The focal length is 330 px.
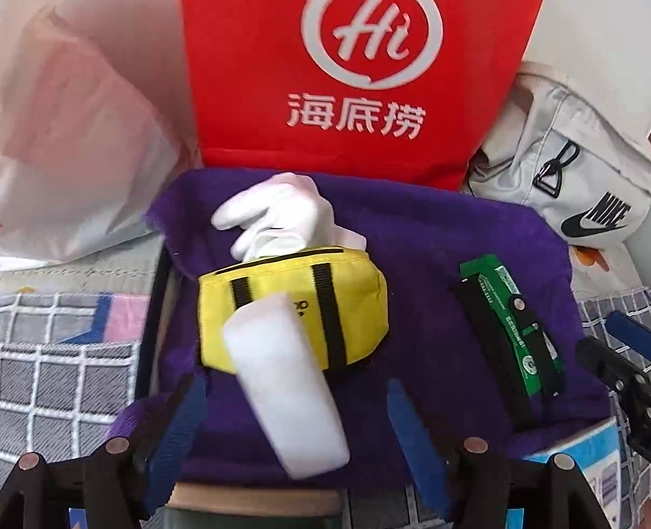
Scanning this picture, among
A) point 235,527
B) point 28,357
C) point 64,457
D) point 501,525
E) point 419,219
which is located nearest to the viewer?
point 501,525

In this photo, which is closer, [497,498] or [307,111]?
[497,498]

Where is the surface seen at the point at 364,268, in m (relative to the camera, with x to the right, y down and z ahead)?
(0.022, 0.002, 0.184)

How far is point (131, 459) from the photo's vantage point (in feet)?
0.196

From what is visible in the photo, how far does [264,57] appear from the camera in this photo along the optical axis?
0.555 ft

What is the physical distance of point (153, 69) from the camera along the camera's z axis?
9.02 inches

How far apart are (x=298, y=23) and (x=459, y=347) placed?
237 mm

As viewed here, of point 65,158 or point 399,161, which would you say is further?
point 399,161

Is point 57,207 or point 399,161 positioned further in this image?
point 399,161

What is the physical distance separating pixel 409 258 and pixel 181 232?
172 mm

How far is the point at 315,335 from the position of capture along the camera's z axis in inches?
6.96

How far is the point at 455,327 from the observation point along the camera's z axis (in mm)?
230

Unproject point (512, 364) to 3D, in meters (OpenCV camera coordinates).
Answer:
(0.146, 0.072, 0.214)

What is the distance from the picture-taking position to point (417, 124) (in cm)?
21.8

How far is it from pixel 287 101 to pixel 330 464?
8.29 inches

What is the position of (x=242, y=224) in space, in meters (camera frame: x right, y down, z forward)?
(-0.058, -0.029, 0.227)

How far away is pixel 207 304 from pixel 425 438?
133mm

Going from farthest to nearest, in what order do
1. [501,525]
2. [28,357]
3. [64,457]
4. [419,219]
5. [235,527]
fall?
[419,219]
[28,357]
[64,457]
[235,527]
[501,525]

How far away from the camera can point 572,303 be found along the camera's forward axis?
0.757 ft

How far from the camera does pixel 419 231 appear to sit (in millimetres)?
271

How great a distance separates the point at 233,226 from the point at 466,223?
0.644ft

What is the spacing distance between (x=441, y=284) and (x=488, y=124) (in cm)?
13.5

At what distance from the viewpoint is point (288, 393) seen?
4.70 inches
